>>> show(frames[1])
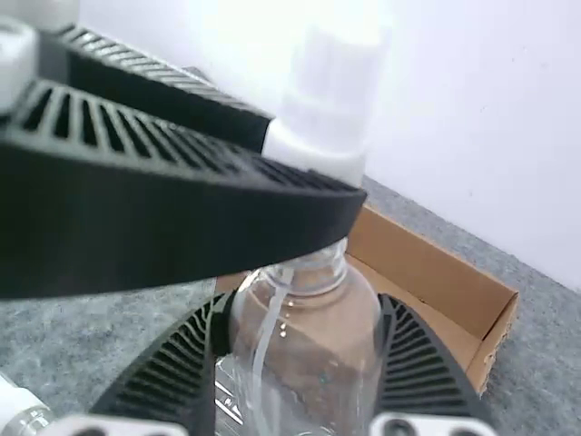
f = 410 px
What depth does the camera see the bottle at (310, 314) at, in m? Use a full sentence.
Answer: The distance from the camera to the bottle at (310, 314) comes out to 0.10 metres.
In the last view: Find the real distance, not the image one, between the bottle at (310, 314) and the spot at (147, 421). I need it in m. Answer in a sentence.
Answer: The distance from the bottle at (310, 314) to the spot at (147, 421) is 0.04 metres.
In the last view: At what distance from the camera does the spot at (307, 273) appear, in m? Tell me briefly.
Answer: The spot at (307, 273) sits 0.10 metres from the camera.
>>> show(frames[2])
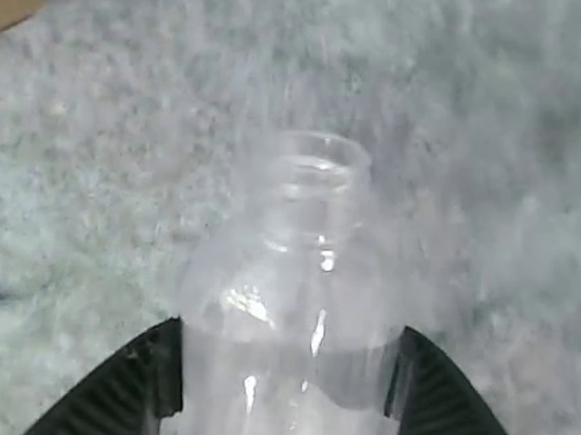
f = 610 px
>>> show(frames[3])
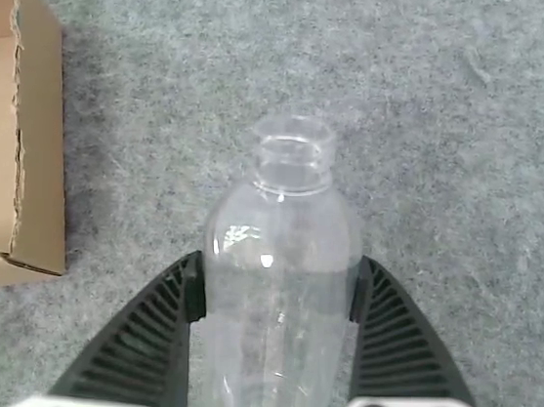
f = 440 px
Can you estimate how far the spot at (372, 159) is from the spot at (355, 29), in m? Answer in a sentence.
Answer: The Euclidean distance from the spot at (355, 29) to the spot at (372, 159) measures 0.09 metres.
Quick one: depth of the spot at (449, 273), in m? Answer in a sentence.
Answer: The range from the camera to the spot at (449, 273) is 0.22 metres.
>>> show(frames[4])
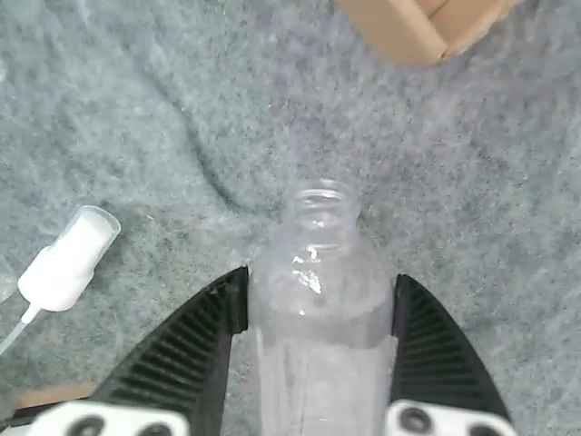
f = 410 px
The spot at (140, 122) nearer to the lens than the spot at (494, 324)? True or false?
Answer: true
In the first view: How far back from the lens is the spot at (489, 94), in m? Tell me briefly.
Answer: The spot at (489, 94) is at a depth of 0.38 metres.
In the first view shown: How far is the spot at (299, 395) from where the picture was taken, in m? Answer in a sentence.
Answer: The range from the camera to the spot at (299, 395) is 0.11 metres.
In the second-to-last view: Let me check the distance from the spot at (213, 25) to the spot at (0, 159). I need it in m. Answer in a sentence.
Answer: The distance separating the spot at (213, 25) and the spot at (0, 159) is roughly 0.15 metres.
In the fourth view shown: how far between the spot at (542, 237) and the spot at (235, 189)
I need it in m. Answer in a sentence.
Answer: The vector from the spot at (542, 237) to the spot at (235, 189) has a length of 0.15 metres.
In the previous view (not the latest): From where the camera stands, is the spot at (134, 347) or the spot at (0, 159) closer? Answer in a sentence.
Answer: Of the spot at (134, 347) and the spot at (0, 159), the shallower in depth is the spot at (134, 347).
